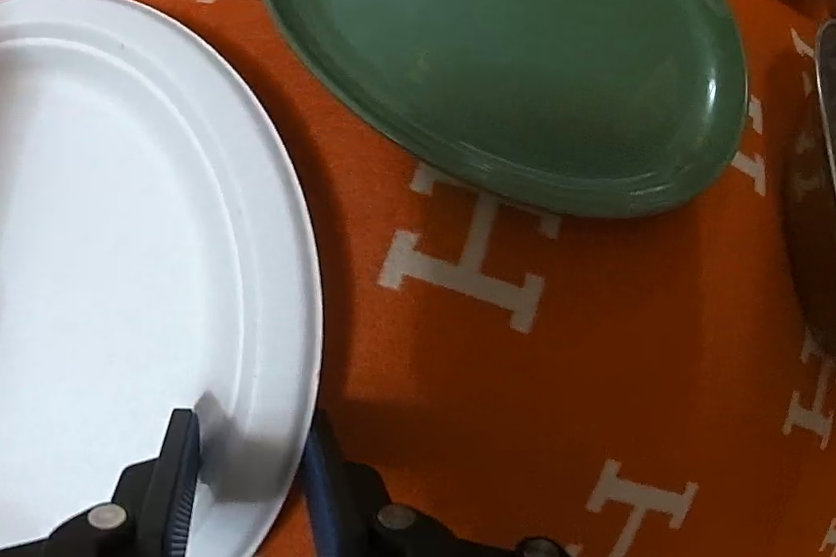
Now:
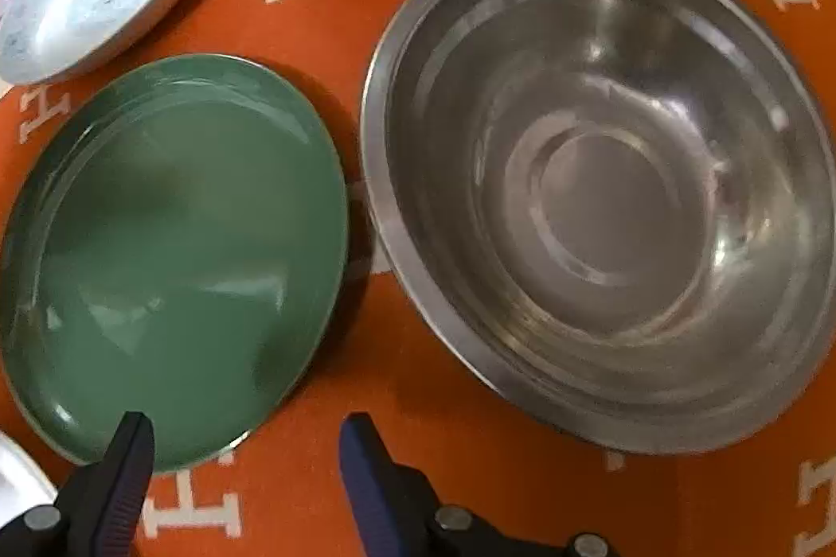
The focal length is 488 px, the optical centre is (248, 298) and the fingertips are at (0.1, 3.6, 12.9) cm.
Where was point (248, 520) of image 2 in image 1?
[544, 321]
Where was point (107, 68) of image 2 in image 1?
out of view
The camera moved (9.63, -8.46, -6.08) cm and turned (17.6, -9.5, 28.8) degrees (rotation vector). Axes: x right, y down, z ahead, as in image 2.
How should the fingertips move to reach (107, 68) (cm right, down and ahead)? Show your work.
In image 1: out of view, so can't triangulate
Depth ≈ 24.6 cm
Right of the camera ≈ -7.9 cm
Down from the camera ≈ -13.0 cm
From the fingertips = (right, down, depth) − fingertips = (-7.9, -13.0, 24.6) − (0.1, 3.6, 12.9) = (-8.0, -16.6, 11.7) cm
Is that point where the fingertips would close? no
